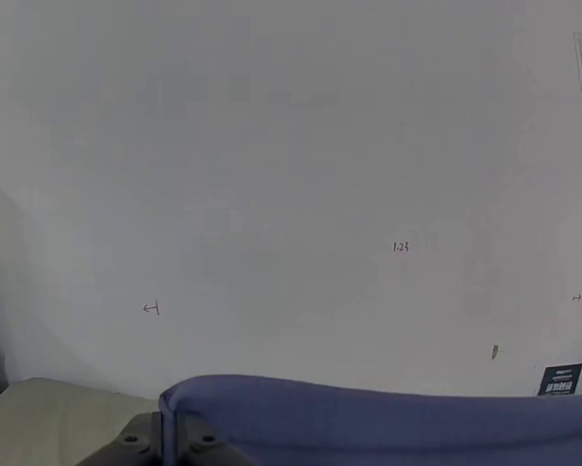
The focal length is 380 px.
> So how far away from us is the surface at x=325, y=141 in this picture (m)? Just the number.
0.886
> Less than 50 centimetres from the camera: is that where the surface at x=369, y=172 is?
no
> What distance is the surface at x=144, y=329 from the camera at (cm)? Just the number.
99.5
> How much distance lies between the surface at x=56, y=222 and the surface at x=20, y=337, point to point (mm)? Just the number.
477
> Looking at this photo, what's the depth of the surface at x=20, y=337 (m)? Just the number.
1.020
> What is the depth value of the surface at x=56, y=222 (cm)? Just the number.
93.5
